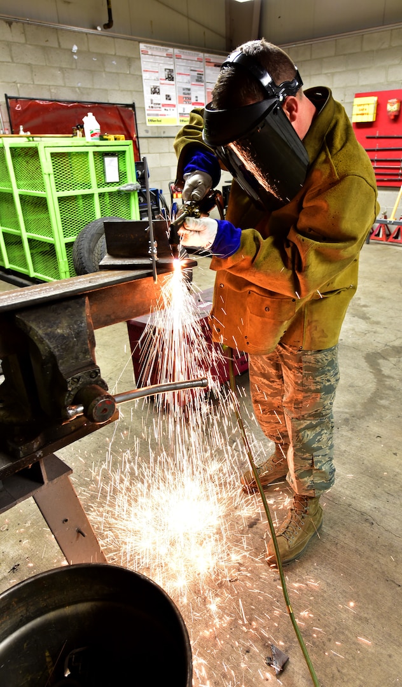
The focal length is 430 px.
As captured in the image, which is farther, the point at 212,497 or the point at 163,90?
the point at 163,90

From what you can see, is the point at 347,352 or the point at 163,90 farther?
the point at 163,90

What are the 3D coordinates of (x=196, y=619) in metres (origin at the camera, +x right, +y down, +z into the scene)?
(-0.02, 1.05, 1.65)

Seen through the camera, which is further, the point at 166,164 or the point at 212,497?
the point at 166,164

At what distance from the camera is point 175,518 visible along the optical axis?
209cm

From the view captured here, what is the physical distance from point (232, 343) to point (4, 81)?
5.73 metres

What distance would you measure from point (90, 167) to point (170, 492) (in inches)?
152

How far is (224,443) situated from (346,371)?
1346mm

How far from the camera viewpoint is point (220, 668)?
1.50 m

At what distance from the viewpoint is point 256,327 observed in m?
1.66

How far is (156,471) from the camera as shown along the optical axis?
245cm

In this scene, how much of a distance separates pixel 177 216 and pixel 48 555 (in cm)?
159

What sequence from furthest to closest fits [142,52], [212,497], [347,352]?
[142,52]
[347,352]
[212,497]

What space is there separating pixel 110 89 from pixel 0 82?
1789 millimetres

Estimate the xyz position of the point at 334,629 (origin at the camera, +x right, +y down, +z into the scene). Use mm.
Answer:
(499, 1066, 1621)

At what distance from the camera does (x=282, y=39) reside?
324 inches

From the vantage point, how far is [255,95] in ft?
4.04

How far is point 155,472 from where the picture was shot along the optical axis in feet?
8.02

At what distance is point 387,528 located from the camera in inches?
80.2

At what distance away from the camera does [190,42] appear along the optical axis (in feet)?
26.4

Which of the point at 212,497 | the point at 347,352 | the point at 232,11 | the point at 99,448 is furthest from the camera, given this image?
the point at 232,11

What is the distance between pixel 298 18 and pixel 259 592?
933cm

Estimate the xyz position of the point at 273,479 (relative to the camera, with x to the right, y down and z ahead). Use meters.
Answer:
(0.38, 0.72, 2.29)
